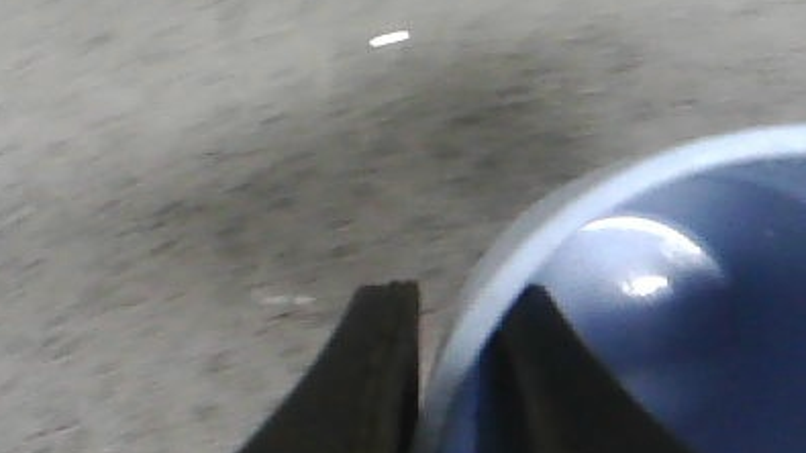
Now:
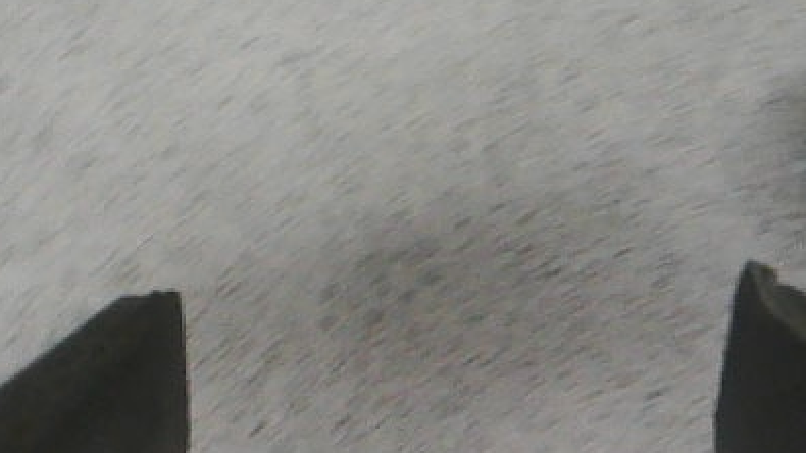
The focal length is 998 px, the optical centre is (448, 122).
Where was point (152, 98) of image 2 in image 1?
out of view
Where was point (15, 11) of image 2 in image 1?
out of view
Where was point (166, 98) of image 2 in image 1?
[1, 22]
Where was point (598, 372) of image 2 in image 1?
out of view
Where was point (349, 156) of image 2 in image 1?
[283, 147]
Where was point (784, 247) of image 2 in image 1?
out of view
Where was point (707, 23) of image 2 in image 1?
out of view
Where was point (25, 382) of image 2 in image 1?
on the gripper
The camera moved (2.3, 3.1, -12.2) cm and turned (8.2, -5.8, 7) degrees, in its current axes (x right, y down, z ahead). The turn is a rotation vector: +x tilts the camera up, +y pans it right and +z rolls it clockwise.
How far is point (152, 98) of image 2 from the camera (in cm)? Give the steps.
Match in image 1: out of view, so can't triangulate
Depth ≈ 36.6 cm
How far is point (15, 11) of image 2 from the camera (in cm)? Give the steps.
Match in image 1: out of view, so can't triangulate
Depth ≈ 37.8 cm
